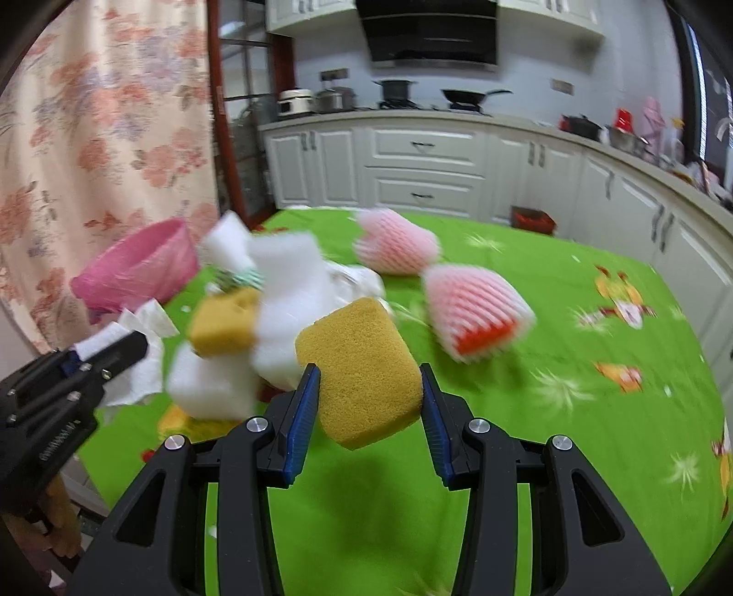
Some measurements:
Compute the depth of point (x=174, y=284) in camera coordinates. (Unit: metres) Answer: It's about 0.350 metres away.
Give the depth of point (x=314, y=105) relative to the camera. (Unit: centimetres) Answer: Somewhere near 168.6 centimetres.
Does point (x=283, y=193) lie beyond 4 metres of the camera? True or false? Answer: False
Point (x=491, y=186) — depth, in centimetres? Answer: Roughly 143.3 centimetres from the viewpoint.
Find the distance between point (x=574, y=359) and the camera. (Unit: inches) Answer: Its depth is about 8.8 inches.
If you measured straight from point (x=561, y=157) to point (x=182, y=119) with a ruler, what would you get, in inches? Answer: ~67.7 inches
